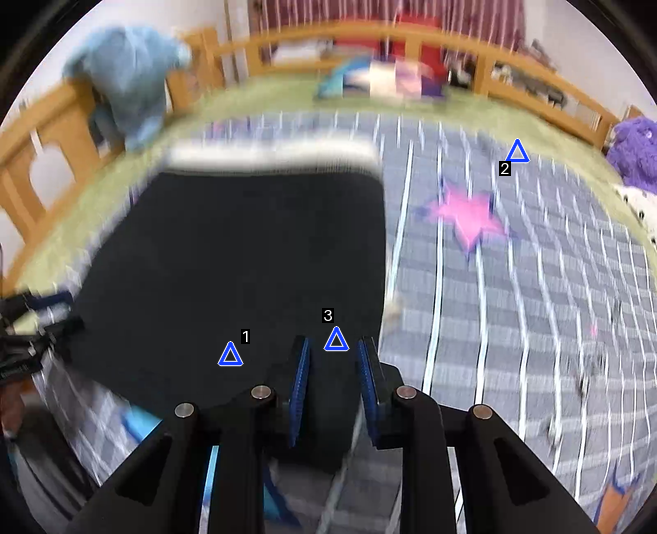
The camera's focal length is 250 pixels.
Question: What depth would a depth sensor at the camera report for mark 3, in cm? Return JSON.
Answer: {"estimate_cm": 14.9}

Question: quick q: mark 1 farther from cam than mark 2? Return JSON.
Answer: {"estimate": false}

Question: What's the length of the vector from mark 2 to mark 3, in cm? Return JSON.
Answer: {"estimate_cm": 56.3}

